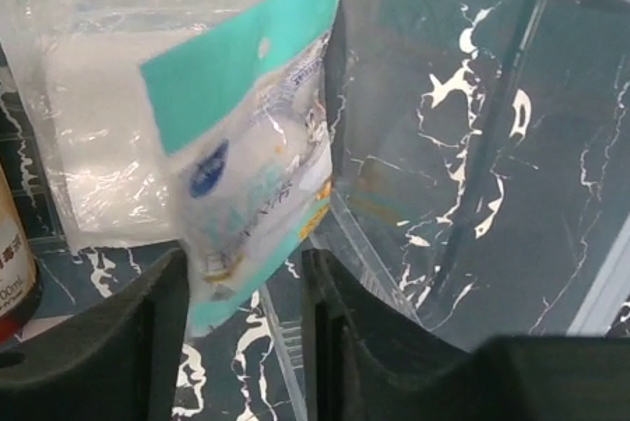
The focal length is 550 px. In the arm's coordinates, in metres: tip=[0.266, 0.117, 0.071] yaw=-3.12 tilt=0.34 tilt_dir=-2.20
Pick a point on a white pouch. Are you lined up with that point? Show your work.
White pouch: pixel (78, 80)
Spot straight below the gripper: (213, 148)
Offset right in the image ≈ -0.039 m
Offset up in the image ≈ 0.037 m
Image right, in the arm's axes = (cos(yaw), sin(yaw)) = (cos(-3.12), sin(-3.12)) = (-1.000, -0.022)
Image up, in the arm's axes = (-sin(yaw), cos(yaw)) = (0.022, -1.000)
Move = offset right × image right + offset up × image up = -0.039 × (-1.000, -0.022) + 0.037 × (0.022, -1.000) = (0.040, -0.036) m
New position = tip + move = (0.266, 0.117) + (0.040, -0.036) = (0.306, 0.081) m
Distance to move = √(0.040² + (-0.036)²) = 0.054 m
Lined up (within 0.02 m)? 0.054 ≥ 0.02, so no
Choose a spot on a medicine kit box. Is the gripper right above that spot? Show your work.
Medicine kit box: pixel (484, 136)
Spot straight below the gripper: (213, 148)
Offset right in the image ≈ 0.113 m
Offset up in the image ≈ -0.009 m (measured parallel to the ground, though from here the point appears above the landing spot)
Image right, in the arm's axes = (cos(yaw), sin(yaw)) = (cos(-3.12), sin(-3.12)) = (-1.000, -0.022)
Image up, in the arm's axes = (-sin(yaw), cos(yaw)) = (0.022, -1.000)
Move = offset right × image right + offset up × image up = 0.113 × (-1.000, -0.022) + (-0.009) × (0.022, -1.000) = (-0.113, 0.007) m
New position = tip + move = (0.266, 0.117) + (-0.113, 0.007) = (0.153, 0.124) m
Distance to move = √((-0.113)² + 0.007²) = 0.113 m
Lined up (within 0.02 m)? 0.113 ≥ 0.02, so no
